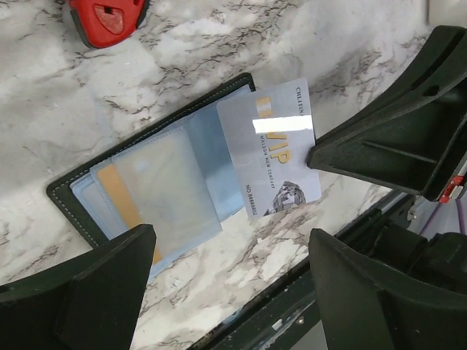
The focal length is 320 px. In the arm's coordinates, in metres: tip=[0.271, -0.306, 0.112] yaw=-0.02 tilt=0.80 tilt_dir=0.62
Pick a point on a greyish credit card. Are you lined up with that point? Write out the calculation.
Greyish credit card: pixel (267, 124)
Where the gripper would land, going straight down: (150, 183)
Error right in the picture ≈ 0.052 m
Error up in the picture ≈ 0.040 m
Picture right, in the arm's axes = (cos(yaw), sin(yaw)) = (cos(-0.02), sin(-0.02)) = (1.000, -0.020)
Picture up, in the arm's axes = (-sin(yaw), cos(yaw)) = (0.020, 1.000)
Move = error right × picture right + error up × picture up = 0.052 × (1.000, -0.020) + 0.040 × (0.020, 1.000) = (0.053, 0.039) m
Target = tip + move = (0.271, -0.306) + (0.053, 0.039) = (0.324, -0.267) m
Length of the move = √(0.053² + 0.039²) = 0.066 m
Lined up (within 0.02 m)? 0.066 ≥ 0.02, so no
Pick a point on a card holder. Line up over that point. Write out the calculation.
Card holder: pixel (199, 120)
Where the gripper would land, going straight down: (150, 183)
Error right in the picture ≈ 0.041 m
Error up in the picture ≈ 0.036 m
Picture right, in the arm's axes = (cos(yaw), sin(yaw)) = (cos(-0.02), sin(-0.02)) = (1.000, -0.020)
Picture up, in the arm's axes = (-sin(yaw), cos(yaw)) = (0.020, 1.000)
Move = error right × picture right + error up × picture up = 0.041 × (1.000, -0.020) + 0.036 × (0.020, 1.000) = (0.042, 0.035) m
Target = tip + move = (0.271, -0.306) + (0.042, 0.035) = (0.313, -0.271) m
Length of the move = √(0.042² + 0.035²) = 0.055 m
Lined up to begin with (within 0.02 m)? 0.055 ≥ 0.02, so no
